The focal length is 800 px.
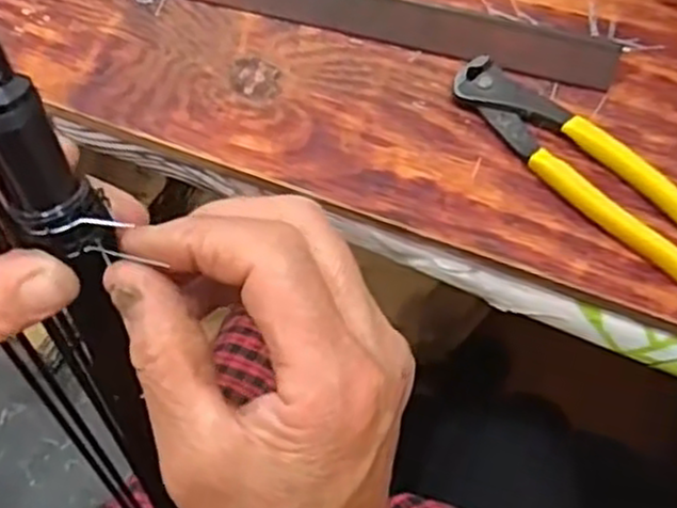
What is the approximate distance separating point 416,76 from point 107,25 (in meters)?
0.190

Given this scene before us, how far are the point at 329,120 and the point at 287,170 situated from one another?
4.0 centimetres

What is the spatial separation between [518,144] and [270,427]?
0.254 metres

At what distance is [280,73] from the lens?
0.458m

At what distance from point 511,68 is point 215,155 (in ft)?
0.566

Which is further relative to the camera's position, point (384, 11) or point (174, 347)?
point (384, 11)

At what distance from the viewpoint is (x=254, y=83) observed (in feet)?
1.490

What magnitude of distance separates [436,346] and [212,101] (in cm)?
73.0

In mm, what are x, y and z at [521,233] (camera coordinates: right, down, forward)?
(93, -11, 413)

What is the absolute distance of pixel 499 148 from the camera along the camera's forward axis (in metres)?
0.432

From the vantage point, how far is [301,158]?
1.419 feet

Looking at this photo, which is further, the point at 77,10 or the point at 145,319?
the point at 77,10

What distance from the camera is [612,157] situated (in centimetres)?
42.3

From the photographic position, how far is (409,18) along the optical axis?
0.466 meters

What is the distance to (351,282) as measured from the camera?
239mm

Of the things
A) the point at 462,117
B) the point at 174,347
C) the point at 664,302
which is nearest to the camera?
the point at 174,347

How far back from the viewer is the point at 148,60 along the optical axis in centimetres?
46.3

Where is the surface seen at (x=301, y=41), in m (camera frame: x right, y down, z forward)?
(-0.022, -0.125, 0.466)

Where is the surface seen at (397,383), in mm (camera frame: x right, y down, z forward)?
(16, 37, 230)

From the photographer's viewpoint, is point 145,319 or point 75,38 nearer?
point 145,319

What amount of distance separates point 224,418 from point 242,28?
1.007ft

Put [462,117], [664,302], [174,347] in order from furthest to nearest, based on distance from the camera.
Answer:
1. [462,117]
2. [664,302]
3. [174,347]

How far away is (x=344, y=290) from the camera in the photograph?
0.236 metres
